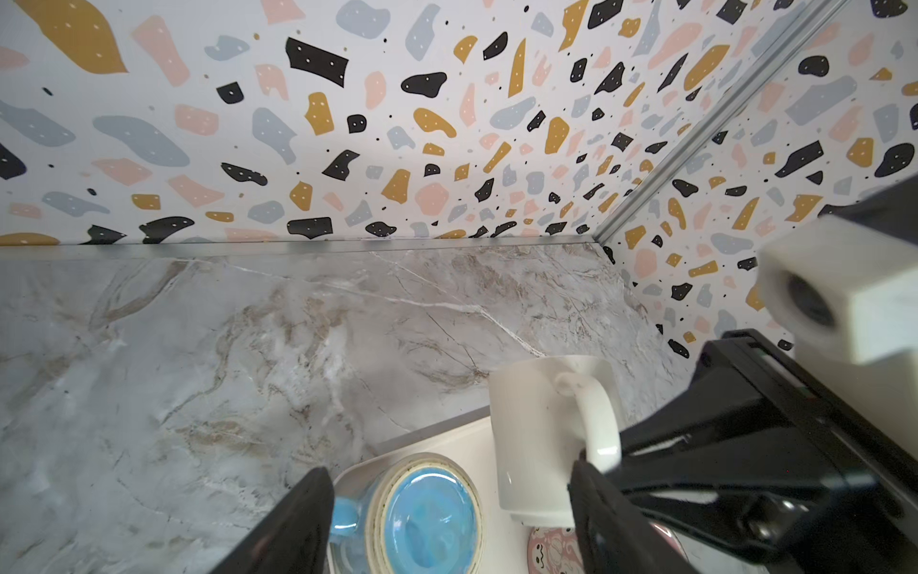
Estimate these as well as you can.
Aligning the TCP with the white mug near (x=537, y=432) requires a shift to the right.
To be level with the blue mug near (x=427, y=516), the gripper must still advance 65 mm.
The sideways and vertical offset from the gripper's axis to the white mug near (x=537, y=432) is 45 mm to the right and 52 mm down.
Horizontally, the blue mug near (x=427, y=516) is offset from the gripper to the left.
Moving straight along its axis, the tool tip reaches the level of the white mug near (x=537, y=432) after 64 mm.
